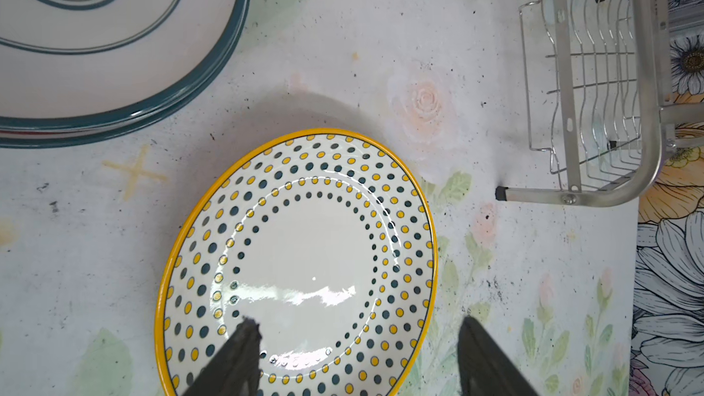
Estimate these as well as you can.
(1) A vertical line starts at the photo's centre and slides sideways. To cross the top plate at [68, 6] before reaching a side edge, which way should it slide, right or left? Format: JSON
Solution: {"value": "left"}
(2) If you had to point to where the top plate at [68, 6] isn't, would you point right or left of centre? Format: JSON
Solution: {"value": "right"}
